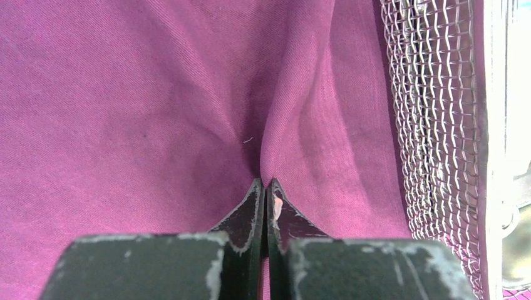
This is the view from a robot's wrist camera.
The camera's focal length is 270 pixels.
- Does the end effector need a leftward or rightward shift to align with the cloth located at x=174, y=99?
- left
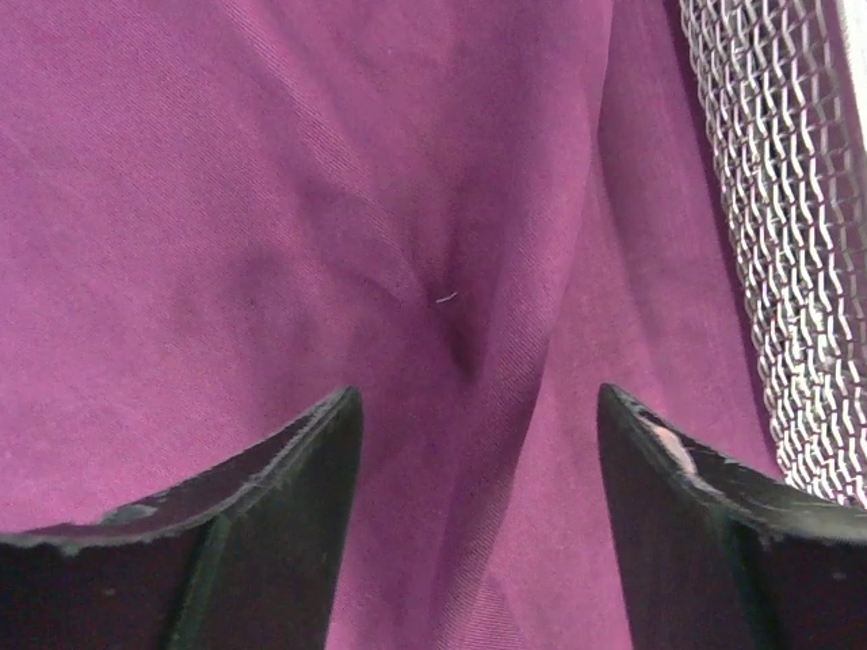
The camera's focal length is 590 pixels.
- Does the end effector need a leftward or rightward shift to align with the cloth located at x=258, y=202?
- left
